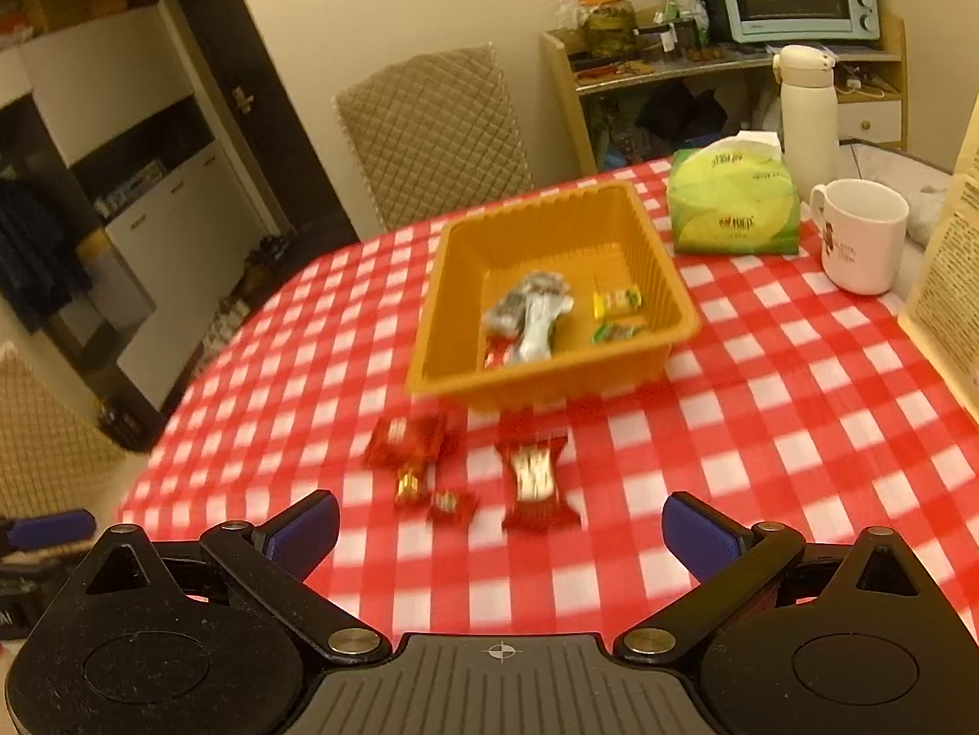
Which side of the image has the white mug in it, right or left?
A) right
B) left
A

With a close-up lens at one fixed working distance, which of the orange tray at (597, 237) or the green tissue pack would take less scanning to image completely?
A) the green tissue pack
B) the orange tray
A

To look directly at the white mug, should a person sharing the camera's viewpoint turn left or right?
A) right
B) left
A

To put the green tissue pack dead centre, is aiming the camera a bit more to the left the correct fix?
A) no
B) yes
A

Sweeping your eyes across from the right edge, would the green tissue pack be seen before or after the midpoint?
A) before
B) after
A

